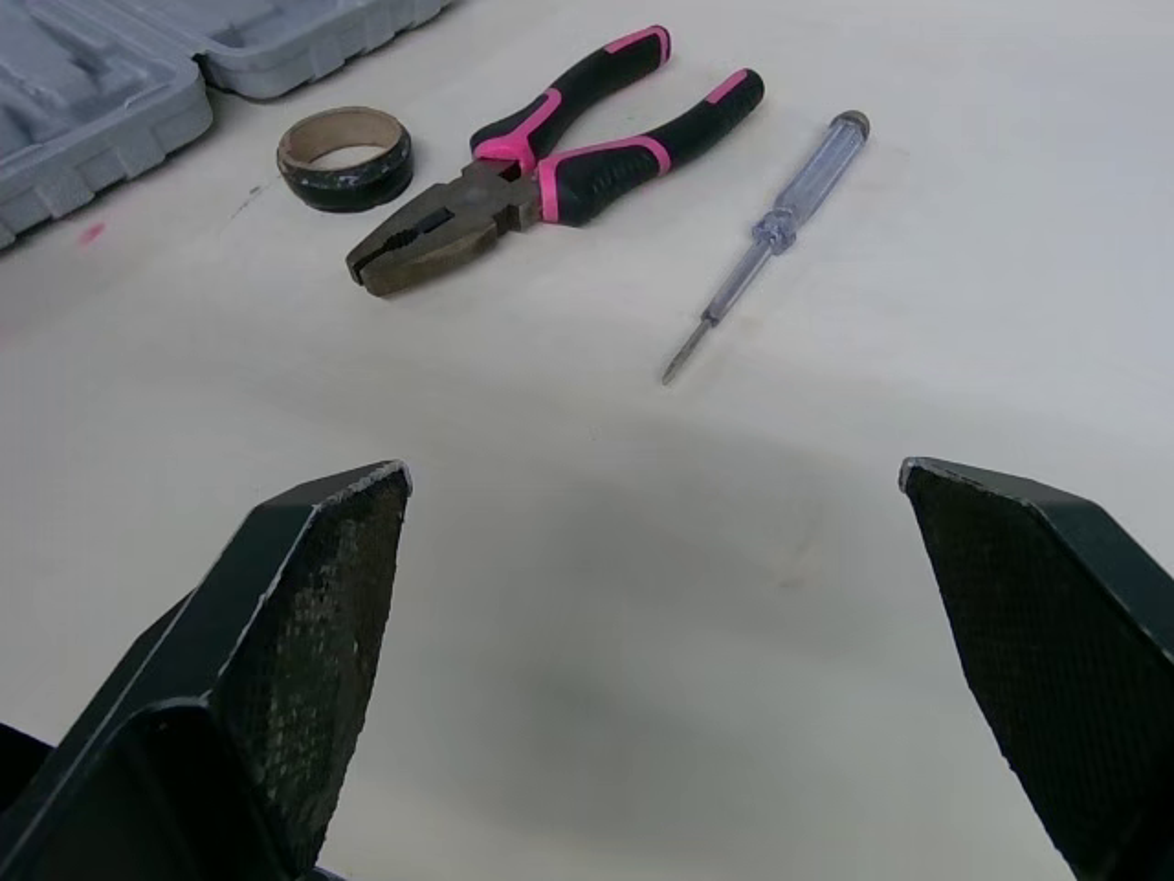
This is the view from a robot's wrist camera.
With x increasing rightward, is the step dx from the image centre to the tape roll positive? No
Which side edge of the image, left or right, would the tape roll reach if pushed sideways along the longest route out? Right
